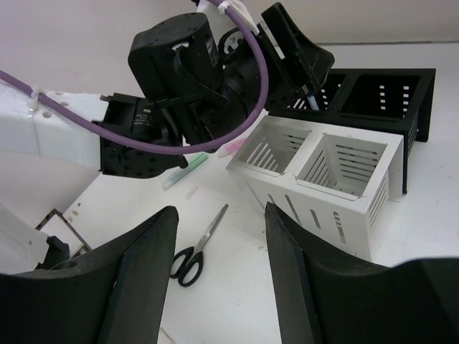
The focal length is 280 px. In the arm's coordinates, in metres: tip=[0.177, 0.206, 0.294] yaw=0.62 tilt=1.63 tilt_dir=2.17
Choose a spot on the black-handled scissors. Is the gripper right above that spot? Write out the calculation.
Black-handled scissors: at (193, 254)
Spot straight below the gripper: (324, 336)
Offset right in the picture ≈ -0.186 m
Offset up in the picture ≈ 0.141 m
Picture right, in the arm's axes = (cos(yaw), sin(yaw)) = (cos(0.62), sin(0.62)) = (0.814, 0.581)
Picture up, in the arm's axes = (-sin(yaw), cos(yaw)) = (-0.581, 0.814)
Move = offset right * picture right + offset up * picture up = -0.186 * (0.814, 0.581) + 0.141 * (-0.581, 0.814) = (-0.233, 0.007) m
New position = tip + move = (0.177, 0.206) + (-0.233, 0.007) = (-0.056, 0.213) m
Length of the move = sqrt((-0.233)^2 + 0.007^2) = 0.233 m
Lined up (within 0.02 m)? 0.233 >= 0.02, so no
